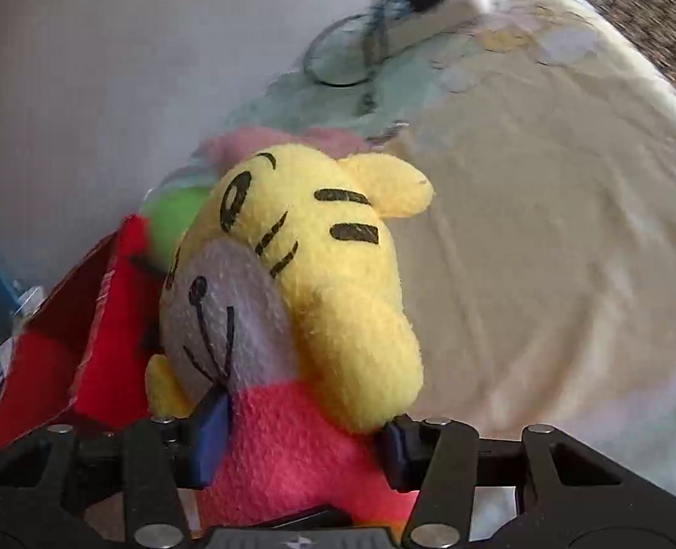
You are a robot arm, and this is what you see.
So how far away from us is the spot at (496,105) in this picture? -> 340mm
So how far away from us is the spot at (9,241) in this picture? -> 941mm
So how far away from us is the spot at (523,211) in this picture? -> 279mm
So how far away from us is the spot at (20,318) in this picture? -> 979mm
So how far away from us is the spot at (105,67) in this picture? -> 649mm
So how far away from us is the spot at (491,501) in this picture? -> 186mm
